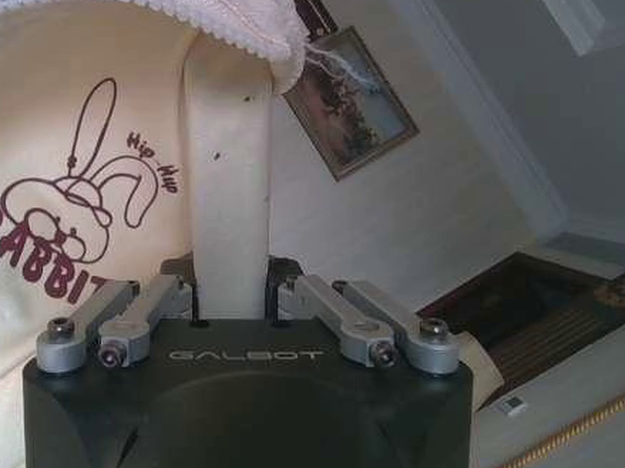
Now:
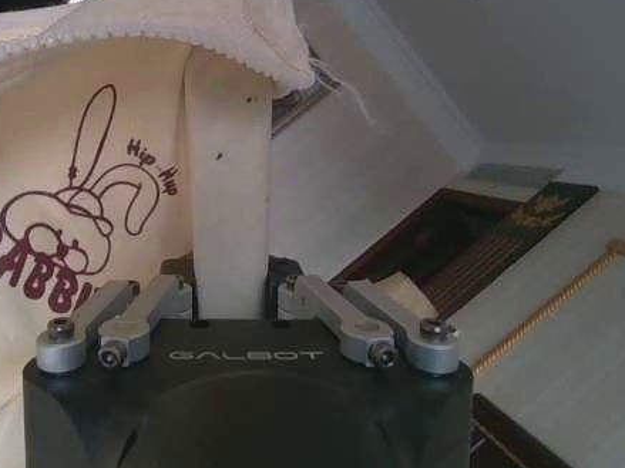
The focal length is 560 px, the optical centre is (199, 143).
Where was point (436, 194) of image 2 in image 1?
[510, 257]
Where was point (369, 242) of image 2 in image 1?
[432, 297]
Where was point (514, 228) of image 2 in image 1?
[596, 305]
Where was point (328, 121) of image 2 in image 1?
[403, 168]
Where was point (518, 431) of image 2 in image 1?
out of view
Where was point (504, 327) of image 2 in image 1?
[578, 409]
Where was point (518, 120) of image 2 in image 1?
[610, 192]
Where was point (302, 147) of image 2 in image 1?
[373, 191]
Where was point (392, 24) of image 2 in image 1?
[481, 78]
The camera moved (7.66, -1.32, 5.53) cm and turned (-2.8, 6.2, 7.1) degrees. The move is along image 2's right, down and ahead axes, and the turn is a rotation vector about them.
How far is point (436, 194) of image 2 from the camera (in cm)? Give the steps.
Same point in image 1: (510, 257)
Lens distortion: small
Corrected for the turn = (510, 257) rotated by (2.8, -6.2, -7.1) degrees = (442, 190)
Parallax in x = 442 − 436 = 6 px, too small to triangulate
Estimated depth ≈ 360.1 cm
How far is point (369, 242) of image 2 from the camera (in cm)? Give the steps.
Same point in image 1: (432, 297)
Lens distortion: small
Corrected for the turn = (432, 297) rotated by (2.8, -6.2, -7.1) degrees = (376, 238)
Parallax in x = 376 − 369 = 7 px, too small to triangulate
Estimated depth ≈ 362.2 cm
